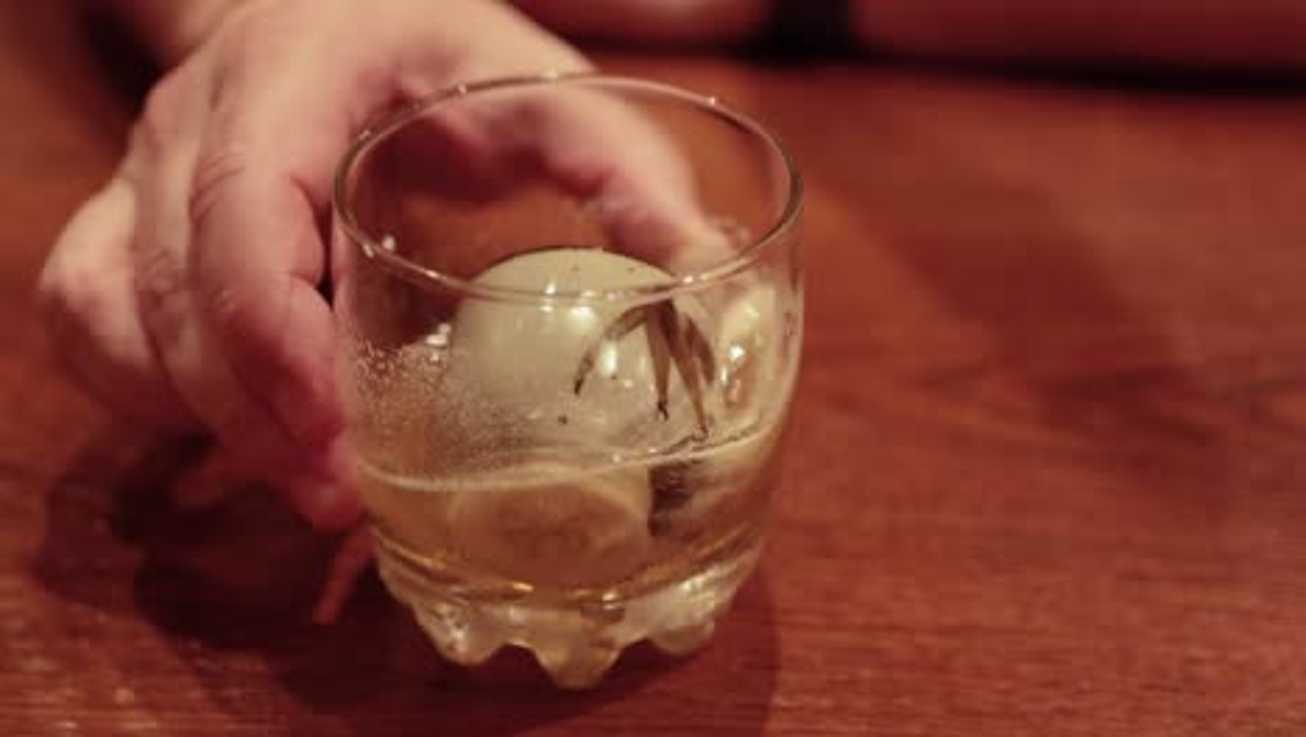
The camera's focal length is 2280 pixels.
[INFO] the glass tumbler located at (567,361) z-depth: 0.377 m.
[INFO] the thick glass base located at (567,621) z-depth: 0.396 m.
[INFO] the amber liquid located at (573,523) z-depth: 0.377 m.
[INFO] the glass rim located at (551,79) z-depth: 0.437 m.
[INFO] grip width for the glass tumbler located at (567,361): 0.078 m.
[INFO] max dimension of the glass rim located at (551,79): 0.086 m.
